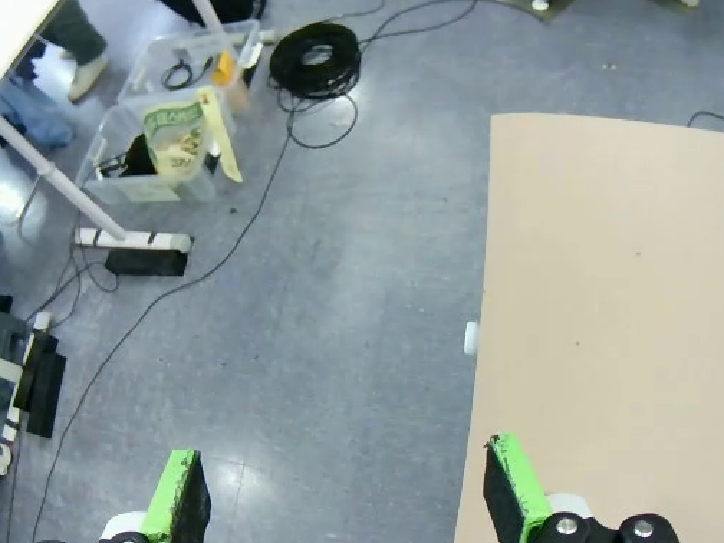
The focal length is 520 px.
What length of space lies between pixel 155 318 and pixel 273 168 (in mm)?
638

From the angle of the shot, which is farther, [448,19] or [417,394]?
[448,19]

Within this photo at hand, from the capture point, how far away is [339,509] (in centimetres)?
124.9

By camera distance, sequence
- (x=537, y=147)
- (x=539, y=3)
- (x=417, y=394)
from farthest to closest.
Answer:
(x=539, y=3) > (x=417, y=394) > (x=537, y=147)

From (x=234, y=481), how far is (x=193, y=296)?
1.986 ft

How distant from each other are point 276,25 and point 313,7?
0.17 meters

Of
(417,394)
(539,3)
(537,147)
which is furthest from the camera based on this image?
(539,3)

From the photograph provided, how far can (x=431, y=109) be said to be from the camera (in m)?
1.66

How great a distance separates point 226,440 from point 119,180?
1.00 metres

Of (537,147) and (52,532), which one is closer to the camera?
(537,147)

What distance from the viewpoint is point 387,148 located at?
1650 mm

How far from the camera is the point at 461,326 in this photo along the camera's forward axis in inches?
54.11

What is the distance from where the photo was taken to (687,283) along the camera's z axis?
15.00 inches

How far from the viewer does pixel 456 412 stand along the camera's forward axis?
127.7 centimetres

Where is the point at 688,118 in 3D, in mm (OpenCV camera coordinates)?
(1049, -517, 1405)

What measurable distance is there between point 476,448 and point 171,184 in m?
1.61

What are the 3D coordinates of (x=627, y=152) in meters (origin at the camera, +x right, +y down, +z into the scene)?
(0.252, -0.118, 0.445)

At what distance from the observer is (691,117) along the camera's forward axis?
4.608 feet

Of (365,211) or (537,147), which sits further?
(365,211)

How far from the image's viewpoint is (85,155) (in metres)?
2.06

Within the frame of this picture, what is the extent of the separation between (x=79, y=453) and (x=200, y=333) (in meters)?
0.61

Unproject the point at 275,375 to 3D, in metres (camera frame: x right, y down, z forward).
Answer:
(-0.248, 0.294, 1.437)

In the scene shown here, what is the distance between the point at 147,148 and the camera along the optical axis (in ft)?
5.92
